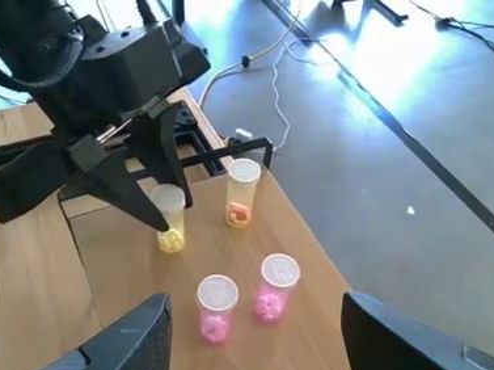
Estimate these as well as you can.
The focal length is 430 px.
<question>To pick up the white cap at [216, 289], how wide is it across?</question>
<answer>Best guess: 1.0 in.</answer>
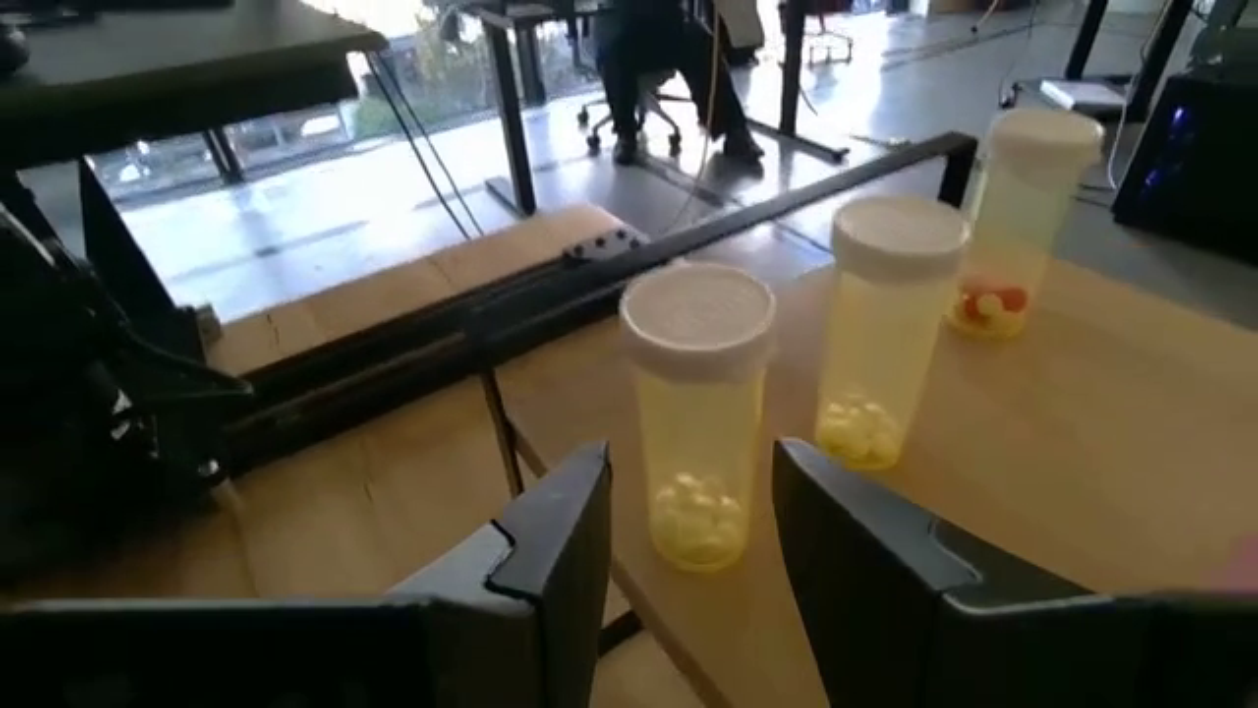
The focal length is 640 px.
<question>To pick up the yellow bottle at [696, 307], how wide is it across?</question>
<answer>Best guess: 0.9 in.</answer>
